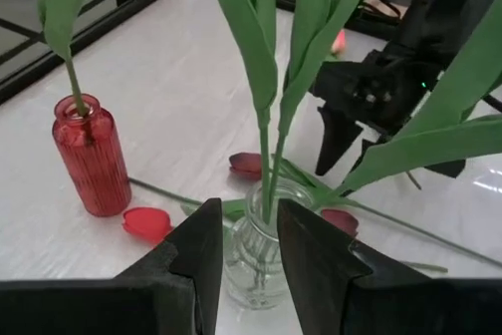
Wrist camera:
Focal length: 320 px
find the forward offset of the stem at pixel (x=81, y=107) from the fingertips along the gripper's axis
About 15.8 centimeters, forward only.
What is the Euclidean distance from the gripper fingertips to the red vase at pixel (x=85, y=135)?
The red vase at pixel (x=85, y=135) is 20.0 centimeters away.
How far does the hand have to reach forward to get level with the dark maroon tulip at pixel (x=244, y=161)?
Roughly 26.3 centimeters.
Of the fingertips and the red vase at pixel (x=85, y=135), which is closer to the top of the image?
The red vase at pixel (x=85, y=135) is nearer the top of the image than the fingertips.
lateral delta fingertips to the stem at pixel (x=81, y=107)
My estimate is 12.2 centimeters left.
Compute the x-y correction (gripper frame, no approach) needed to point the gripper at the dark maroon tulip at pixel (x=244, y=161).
The in-plane displacement from the gripper axis to the dark maroon tulip at pixel (x=244, y=161) amounts to 1.7 centimeters right and 7.8 centimeters down.
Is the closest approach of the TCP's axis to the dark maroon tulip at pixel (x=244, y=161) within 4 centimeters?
no
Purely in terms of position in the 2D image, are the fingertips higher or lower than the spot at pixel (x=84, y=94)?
The fingertips are lower in the 2D image.
